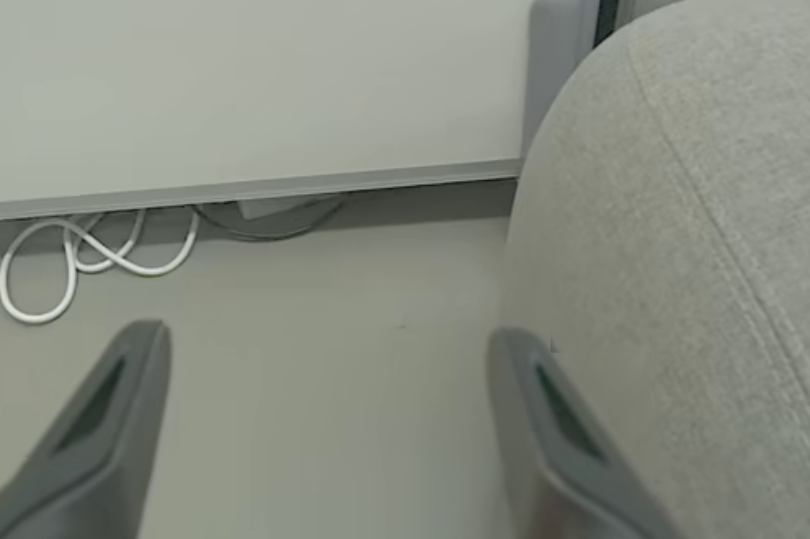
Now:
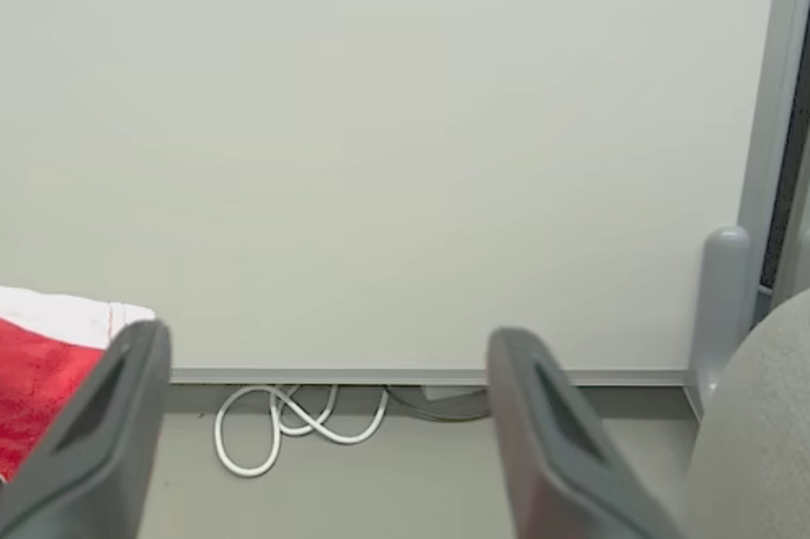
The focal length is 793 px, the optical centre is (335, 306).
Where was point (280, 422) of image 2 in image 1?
[75, 258]
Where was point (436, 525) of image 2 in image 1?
[253, 354]
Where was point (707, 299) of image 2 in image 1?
[538, 67]
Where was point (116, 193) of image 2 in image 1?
out of view
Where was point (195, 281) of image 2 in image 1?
out of view
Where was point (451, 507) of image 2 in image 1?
[269, 333]
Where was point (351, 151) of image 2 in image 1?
out of view
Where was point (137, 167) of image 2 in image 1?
out of view
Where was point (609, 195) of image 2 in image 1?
out of view
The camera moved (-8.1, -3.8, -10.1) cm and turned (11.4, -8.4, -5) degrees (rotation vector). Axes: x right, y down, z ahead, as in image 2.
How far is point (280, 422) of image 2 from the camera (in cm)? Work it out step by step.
Same point in image 1: (75, 258)
Lens distortion: small
Corrected for the turn = (75, 258) rotated by (-11.4, 8.4, 5) degrees = (196, 399)
Shift in x = 196 - 280 = -84 px
Pixels from centre = 196 - 335 = -139 px
Depth = (focal length × move right - pixels from centre × move ahead) / shift = (793 × (-8.1) - (-139) × (-10.1)) / (-84) = (-6423.3 - 1403.9) / (-84) = -7827.2 / (-84) = 93.2 cm
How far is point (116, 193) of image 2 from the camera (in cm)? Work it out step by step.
Same point in image 1: out of view, so can't triangulate
Depth ≈ 80.4 cm
